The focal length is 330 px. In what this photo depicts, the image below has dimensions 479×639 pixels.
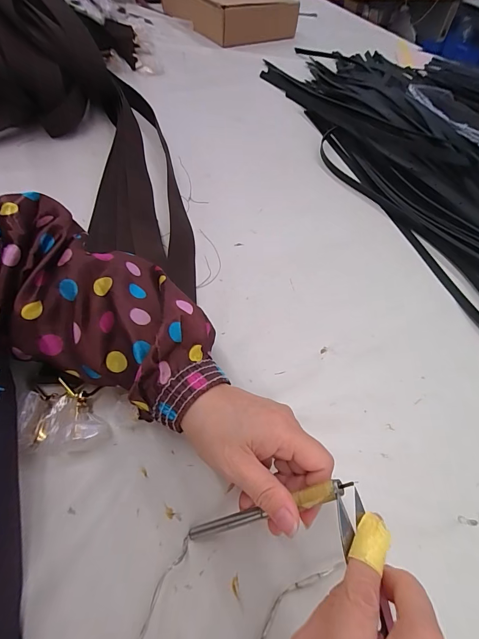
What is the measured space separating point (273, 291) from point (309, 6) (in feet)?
4.808

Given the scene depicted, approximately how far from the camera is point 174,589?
9.84 inches

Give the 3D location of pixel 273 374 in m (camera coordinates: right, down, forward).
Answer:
(0.038, 0.057, 0.346)

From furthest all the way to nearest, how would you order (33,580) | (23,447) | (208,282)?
(208,282), (23,447), (33,580)

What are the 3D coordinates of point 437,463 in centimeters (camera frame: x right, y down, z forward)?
(18.9, 13.5, 30.3)

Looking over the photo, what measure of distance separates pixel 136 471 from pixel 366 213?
0.457m

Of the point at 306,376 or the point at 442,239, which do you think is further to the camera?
the point at 442,239

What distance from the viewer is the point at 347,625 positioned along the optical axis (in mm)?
149

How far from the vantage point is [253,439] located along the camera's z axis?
22.4cm

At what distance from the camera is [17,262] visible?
0.916ft

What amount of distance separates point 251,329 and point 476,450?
255 mm

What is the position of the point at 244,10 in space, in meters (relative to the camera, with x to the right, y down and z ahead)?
(0.015, -0.775, 0.776)

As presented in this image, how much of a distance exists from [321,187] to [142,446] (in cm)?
45.2

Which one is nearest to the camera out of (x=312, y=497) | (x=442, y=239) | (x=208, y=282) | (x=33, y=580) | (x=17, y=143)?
(x=312, y=497)

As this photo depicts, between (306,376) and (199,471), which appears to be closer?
(199,471)

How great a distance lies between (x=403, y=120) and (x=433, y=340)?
37.9 cm

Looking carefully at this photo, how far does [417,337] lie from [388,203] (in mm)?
244

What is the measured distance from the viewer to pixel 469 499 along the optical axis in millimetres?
287

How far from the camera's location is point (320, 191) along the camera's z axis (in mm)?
516

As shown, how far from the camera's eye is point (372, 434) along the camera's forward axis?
315 mm

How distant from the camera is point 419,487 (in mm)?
292

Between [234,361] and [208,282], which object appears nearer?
[234,361]

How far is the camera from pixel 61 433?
0.287m
